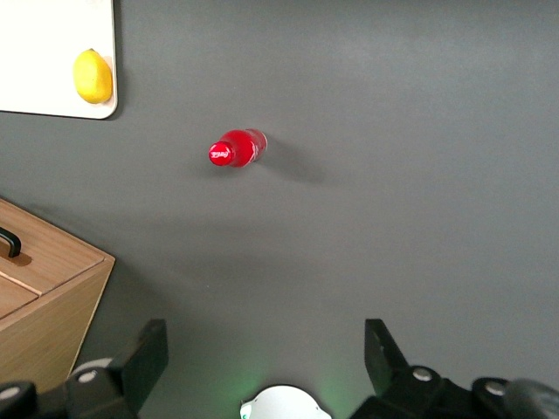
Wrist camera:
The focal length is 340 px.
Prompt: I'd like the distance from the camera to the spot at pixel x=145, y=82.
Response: ~56.7 cm

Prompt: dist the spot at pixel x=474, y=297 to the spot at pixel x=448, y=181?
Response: ~22.4 cm

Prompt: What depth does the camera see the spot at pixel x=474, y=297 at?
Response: ~60.6 cm

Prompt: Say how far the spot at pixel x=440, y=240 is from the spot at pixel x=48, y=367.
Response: ~73.7 cm

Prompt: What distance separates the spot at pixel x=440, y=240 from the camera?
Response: ~58.6 cm

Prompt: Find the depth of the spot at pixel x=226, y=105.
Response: ~56.3 cm

